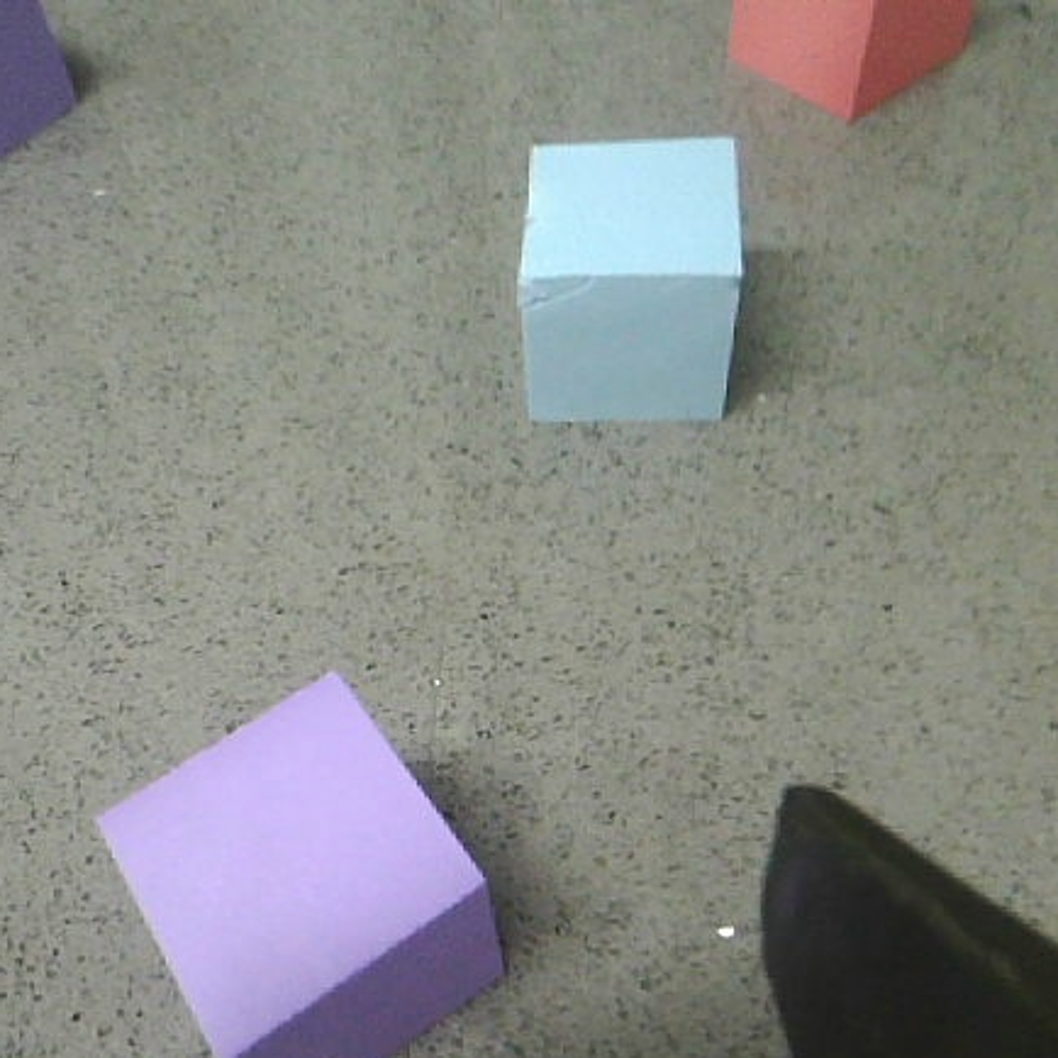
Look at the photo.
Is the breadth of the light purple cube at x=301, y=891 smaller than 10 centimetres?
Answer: Yes
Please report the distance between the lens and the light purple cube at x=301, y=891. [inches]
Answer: 9.5 inches
